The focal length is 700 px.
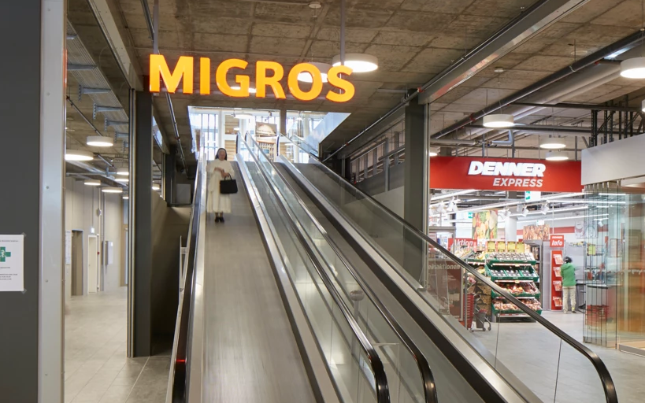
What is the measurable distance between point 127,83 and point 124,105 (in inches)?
78.9

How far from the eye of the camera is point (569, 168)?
15.4 metres

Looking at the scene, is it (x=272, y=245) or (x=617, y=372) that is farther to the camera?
(x=272, y=245)

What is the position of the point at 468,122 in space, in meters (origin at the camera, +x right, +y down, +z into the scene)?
(3.18, -1.70, 15.16)

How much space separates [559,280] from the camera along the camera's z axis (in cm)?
2225

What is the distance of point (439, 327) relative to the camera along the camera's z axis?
7345 millimetres

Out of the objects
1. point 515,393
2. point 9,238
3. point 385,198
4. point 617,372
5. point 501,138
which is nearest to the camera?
point 9,238

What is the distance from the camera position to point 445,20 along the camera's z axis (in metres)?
8.69

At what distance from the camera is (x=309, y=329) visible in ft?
23.9

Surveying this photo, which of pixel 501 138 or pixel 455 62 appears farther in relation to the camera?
pixel 501 138

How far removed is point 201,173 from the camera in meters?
16.8

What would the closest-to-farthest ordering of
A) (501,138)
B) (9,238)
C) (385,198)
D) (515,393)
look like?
(9,238) < (515,393) < (385,198) < (501,138)

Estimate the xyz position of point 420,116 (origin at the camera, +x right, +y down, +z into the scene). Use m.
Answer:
(1.74, -1.50, 12.47)

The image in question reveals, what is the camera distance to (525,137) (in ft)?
60.8

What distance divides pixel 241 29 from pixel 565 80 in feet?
17.2

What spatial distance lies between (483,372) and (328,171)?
992cm

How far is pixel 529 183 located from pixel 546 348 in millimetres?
8965

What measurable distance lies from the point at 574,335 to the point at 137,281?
29.0ft

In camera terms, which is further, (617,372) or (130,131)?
(130,131)

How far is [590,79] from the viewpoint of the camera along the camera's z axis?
34.5 ft

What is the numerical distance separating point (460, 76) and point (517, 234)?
20.8 m

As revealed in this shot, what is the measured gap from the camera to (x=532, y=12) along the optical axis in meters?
8.05

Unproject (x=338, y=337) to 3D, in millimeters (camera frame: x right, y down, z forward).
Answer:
(142, 1189, 6082)
